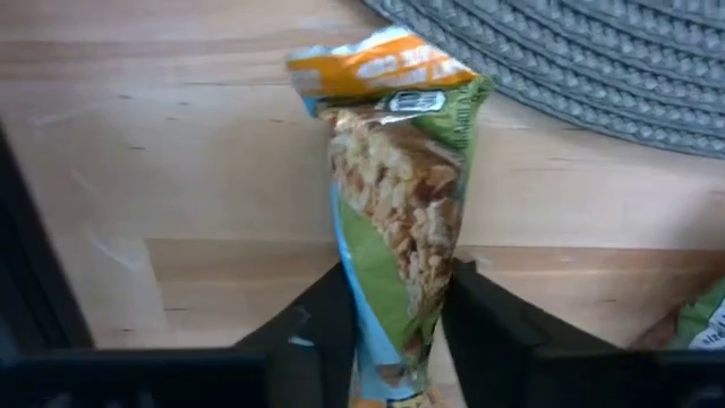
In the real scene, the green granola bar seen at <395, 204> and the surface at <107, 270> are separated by 10.0 centimetres, point to point.
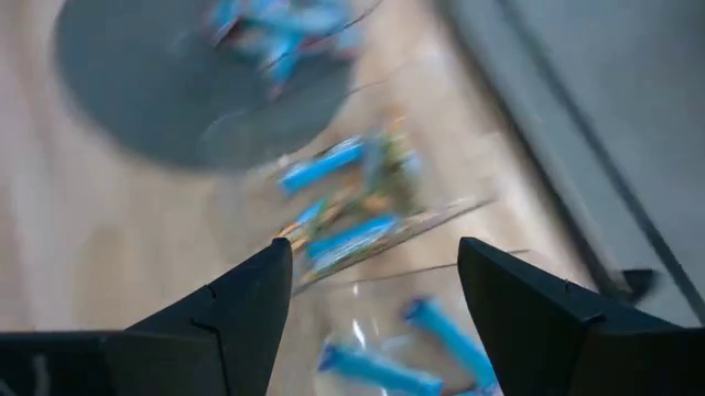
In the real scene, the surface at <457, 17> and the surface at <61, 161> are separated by 56.1 centimetres, point to point.
